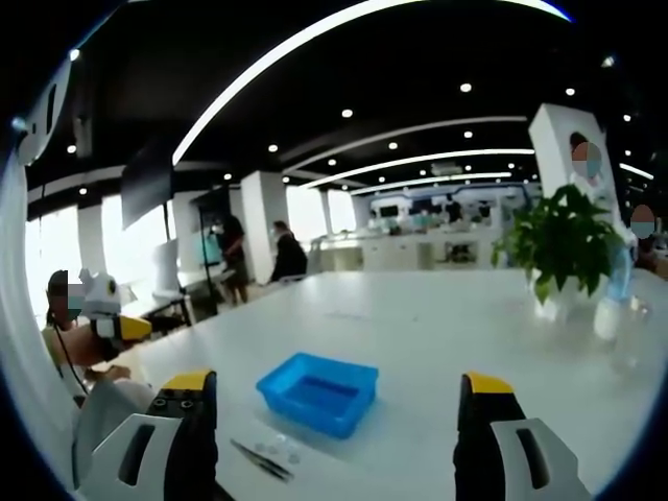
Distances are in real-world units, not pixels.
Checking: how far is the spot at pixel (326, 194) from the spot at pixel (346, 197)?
0.46 meters
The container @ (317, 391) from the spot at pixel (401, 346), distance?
0.22 meters
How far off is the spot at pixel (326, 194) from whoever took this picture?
4.57 meters
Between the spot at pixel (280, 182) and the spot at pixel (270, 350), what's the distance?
3.99 meters
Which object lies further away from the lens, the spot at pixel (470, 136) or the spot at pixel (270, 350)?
the spot at pixel (470, 136)
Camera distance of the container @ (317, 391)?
0.35 meters
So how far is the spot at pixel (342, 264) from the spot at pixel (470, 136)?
3.26 meters
